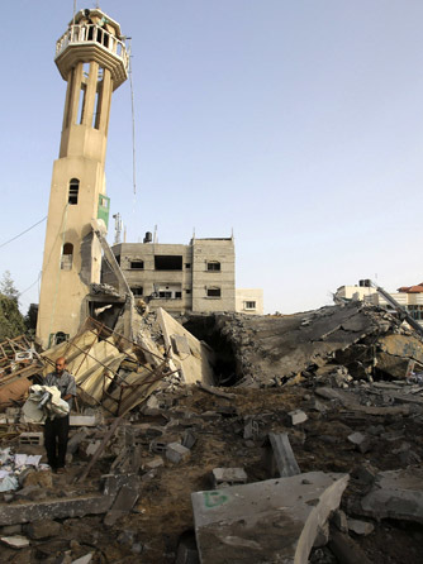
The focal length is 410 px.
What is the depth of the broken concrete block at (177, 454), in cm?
568.0
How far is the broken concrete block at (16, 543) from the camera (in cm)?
349.2
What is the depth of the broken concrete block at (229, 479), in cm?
450.4
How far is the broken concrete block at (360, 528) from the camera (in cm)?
332.6
